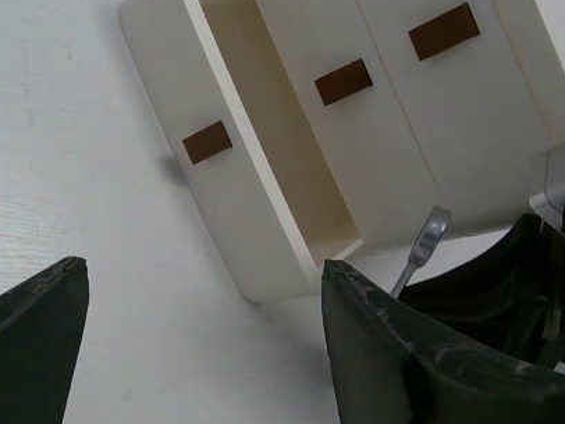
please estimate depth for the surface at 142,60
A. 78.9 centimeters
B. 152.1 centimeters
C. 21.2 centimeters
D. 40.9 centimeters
D.
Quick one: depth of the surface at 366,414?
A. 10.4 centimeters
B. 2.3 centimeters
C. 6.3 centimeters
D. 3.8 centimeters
A.
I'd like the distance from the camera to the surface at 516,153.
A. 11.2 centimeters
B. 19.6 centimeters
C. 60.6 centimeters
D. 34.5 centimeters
D.
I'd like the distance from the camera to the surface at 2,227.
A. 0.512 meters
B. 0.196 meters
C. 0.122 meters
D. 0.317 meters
D.
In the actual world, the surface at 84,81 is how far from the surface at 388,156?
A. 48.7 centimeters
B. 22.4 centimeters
B.
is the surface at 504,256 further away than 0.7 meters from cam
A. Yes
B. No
B.
